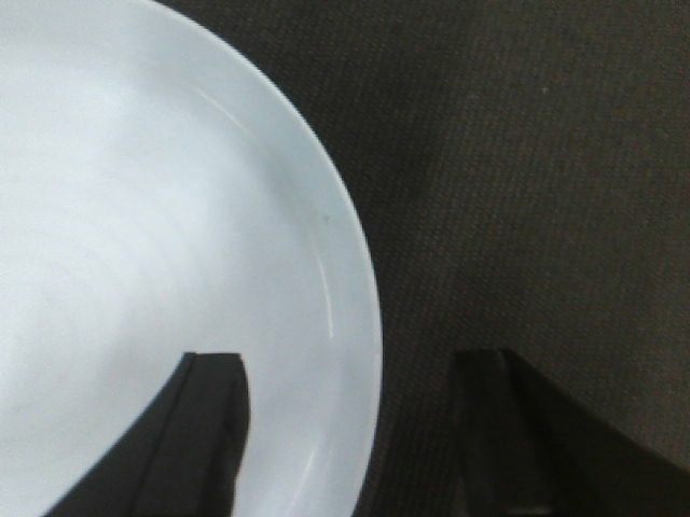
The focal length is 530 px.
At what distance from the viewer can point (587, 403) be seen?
15.1 centimetres

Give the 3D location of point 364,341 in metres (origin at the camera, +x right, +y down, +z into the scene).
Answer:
(0.005, 0.025, 0.132)

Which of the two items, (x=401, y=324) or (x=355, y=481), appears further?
(x=401, y=324)

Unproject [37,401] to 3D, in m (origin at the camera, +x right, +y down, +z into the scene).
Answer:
(-0.075, 0.039, 0.132)

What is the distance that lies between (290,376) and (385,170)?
0.214ft

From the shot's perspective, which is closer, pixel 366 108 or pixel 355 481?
pixel 355 481

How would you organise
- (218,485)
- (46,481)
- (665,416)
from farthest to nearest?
1. (665,416)
2. (46,481)
3. (218,485)

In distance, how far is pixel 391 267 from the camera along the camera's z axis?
0.15m

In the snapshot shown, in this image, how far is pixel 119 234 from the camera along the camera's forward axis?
0.14 meters

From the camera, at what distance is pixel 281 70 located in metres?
0.16

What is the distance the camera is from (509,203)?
0.524ft

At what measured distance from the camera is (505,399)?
0.300 feet

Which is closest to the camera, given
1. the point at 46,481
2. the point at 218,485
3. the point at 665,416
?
the point at 218,485

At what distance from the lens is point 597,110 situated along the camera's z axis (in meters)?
0.17

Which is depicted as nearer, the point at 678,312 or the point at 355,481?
the point at 355,481

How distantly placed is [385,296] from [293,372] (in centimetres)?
3.4

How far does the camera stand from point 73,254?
5.36 inches

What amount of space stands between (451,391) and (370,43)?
109mm

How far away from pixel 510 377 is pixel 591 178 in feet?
0.30

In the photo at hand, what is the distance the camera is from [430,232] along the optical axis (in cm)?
15.7

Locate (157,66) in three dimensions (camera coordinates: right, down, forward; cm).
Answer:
(-4.7, -4.5, 13.6)

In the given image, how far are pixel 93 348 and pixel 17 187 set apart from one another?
4.5cm

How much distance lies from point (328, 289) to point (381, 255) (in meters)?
0.02
